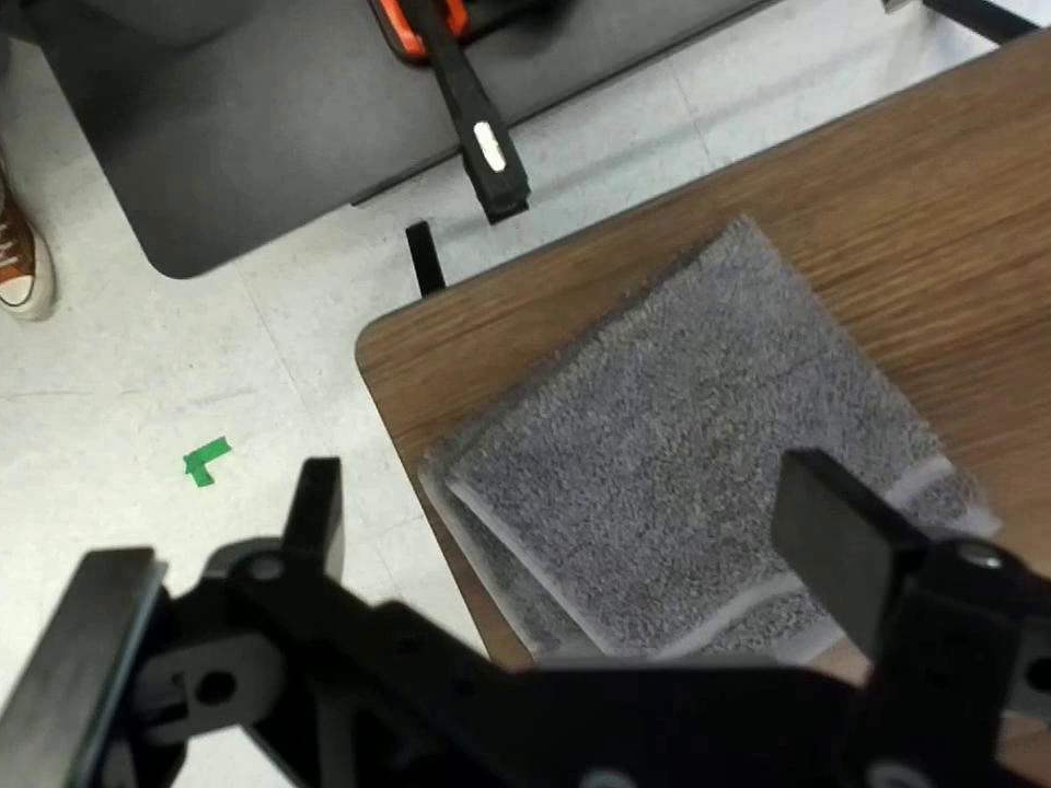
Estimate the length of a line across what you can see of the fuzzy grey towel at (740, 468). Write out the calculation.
Physical span ≈ 18.6 cm
Edge pixels: (539, 626), (873, 365)
Apparent span = √((873 − 539)² + (626 − 365)²) = 424 px
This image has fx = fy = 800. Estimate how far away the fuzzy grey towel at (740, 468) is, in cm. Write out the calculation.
Distance from the camera = focal length × physical span / apparent span = 800 × 18.6 / 424 = 35.1 cm
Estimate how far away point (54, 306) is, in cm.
116.2
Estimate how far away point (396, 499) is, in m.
1.178
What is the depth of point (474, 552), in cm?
37.6
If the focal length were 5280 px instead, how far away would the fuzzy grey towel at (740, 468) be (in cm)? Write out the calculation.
Distance from the camera = focal length × physical span / apparent span = 5280 × 18.6 / 424 = 231.6 cm
